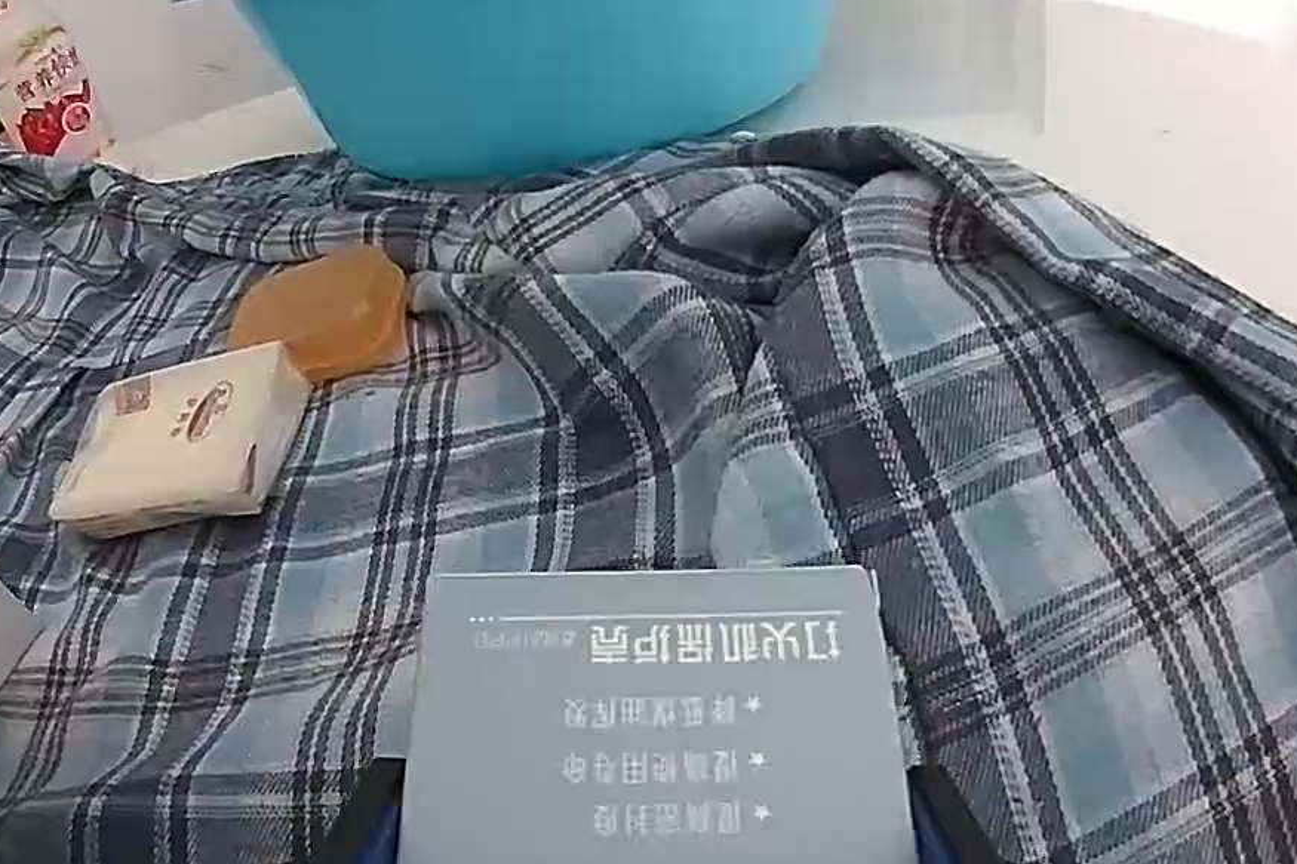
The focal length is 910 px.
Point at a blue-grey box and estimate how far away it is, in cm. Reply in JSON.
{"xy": [624, 743], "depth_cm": 10.9}
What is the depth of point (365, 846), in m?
0.094
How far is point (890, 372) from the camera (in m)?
0.188
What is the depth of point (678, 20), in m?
0.258
